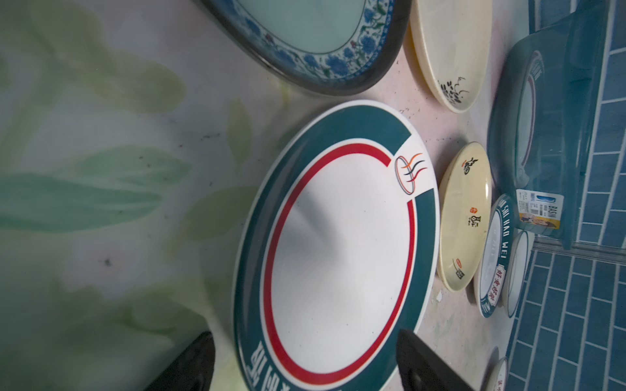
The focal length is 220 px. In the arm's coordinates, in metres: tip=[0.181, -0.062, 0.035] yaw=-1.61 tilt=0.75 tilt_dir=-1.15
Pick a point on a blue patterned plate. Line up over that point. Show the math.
Blue patterned plate: at (329, 44)
Going straight down, the gripper lands at: (275, 307)
Offset right in the picture ≈ 0.037 m
Offset up in the picture ≈ 0.128 m
Picture right, in the arm's axes = (cos(yaw), sin(yaw)) = (cos(-1.61), sin(-1.61)) = (-0.039, -0.999)
Picture up, in the arm's axes = (-sin(yaw), cos(yaw)) = (0.999, -0.039)
Move = offset right × picture right + offset up × picture up = 0.037 × (-0.039, -0.999) + 0.128 × (0.999, -0.039) = (0.126, -0.042) m
New position = tip + move = (0.181, -0.062) + (0.126, -0.042) = (0.307, -0.104) m
Length of the move = √(0.126² + (-0.042)²) = 0.133 m
Already lined up (within 0.02 m)? 0.133 ≥ 0.02, so no
